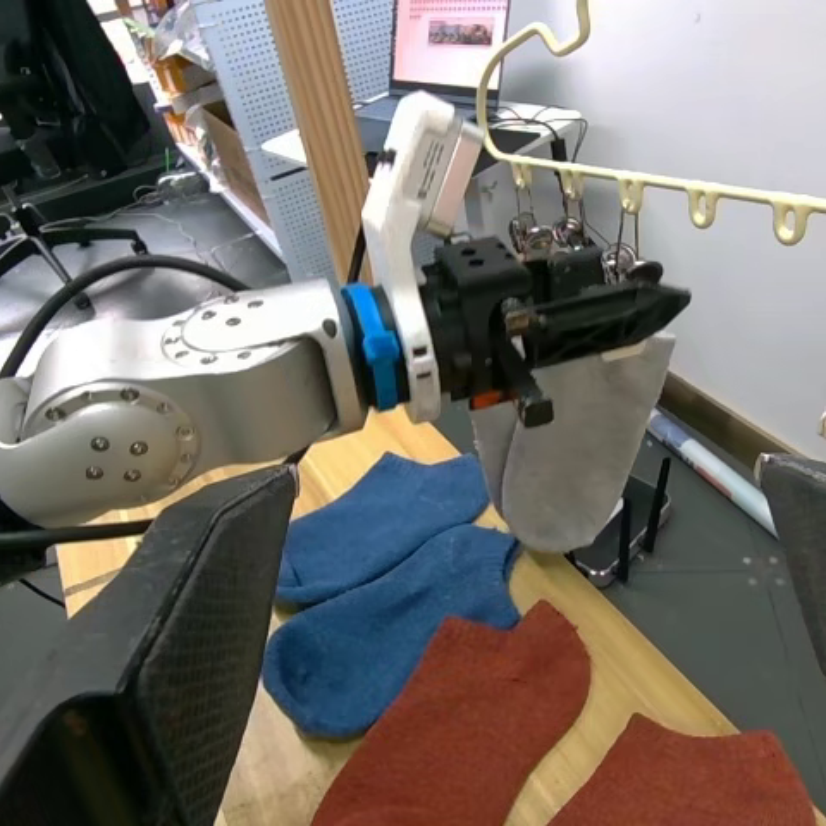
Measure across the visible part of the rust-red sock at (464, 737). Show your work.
Physical span: about 7.6 cm
Endpoints: (401, 693), (524, 778)
Span in the image = sqrt((524 - 401)^2 + (778 - 693)^2) = 150 px
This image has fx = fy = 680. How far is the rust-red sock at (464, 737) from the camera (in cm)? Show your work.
Depth = focal length * physical span / span in the image = 680 * 7.6 / 150 = 34.5 cm
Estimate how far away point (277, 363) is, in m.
0.229
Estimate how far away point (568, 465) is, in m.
0.385
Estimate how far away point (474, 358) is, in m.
0.257
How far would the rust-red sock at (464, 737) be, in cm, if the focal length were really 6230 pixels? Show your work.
Depth = focal length * physical span / span in the image = 6230 * 7.6 / 150 = 315.7 cm
